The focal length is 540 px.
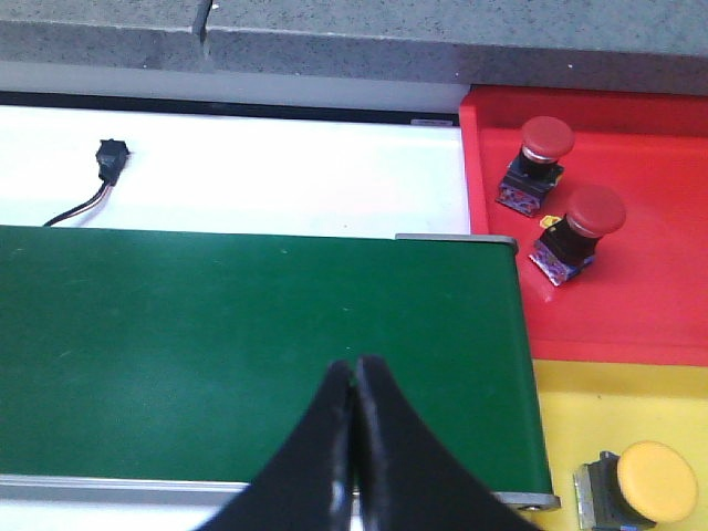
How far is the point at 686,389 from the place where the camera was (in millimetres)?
360

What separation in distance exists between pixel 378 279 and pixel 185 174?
217 millimetres

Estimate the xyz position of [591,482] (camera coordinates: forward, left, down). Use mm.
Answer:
(312, -136, 131)

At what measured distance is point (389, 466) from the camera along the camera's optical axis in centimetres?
7.3

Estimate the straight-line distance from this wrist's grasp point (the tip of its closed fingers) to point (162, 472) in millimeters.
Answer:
195

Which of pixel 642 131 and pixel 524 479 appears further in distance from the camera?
pixel 642 131

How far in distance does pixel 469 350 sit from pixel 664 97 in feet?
1.000

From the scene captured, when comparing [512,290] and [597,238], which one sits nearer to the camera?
[512,290]

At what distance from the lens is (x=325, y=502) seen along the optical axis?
65 millimetres

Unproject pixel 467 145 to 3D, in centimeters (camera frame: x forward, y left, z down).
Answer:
(44.7, -9.5, -8.8)

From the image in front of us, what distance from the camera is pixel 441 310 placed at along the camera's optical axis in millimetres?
322

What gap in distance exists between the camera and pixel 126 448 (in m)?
0.274

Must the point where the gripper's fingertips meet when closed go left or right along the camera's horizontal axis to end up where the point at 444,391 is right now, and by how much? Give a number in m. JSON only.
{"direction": "right", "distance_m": 0.048}

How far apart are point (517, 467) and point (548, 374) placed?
9.6 cm

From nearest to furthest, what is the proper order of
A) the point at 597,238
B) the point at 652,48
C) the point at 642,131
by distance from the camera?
1. the point at 597,238
2. the point at 652,48
3. the point at 642,131

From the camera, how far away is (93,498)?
30.3 cm

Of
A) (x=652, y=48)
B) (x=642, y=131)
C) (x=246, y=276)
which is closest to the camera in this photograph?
(x=246, y=276)

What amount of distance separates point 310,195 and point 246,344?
7.00 inches

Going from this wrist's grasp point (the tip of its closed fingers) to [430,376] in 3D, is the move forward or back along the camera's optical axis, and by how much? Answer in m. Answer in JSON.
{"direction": "forward", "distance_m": 0.184}

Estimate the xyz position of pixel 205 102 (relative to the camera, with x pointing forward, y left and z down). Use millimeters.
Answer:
(500, 133, -138)

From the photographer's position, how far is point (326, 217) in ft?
1.445

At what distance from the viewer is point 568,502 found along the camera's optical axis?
330 mm

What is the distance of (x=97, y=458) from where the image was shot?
271mm

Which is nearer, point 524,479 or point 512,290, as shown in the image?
point 524,479

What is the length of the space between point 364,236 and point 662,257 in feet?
0.752

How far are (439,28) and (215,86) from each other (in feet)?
0.647

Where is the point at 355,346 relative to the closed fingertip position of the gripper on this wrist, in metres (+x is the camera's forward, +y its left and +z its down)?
(0.191, 0.000, 0.021)
